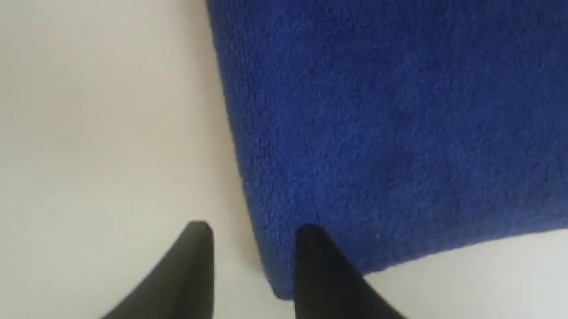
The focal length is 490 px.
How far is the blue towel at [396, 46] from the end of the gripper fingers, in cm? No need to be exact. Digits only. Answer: 8
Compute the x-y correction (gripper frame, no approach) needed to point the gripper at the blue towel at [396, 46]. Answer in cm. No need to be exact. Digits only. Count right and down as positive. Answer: 5, -4
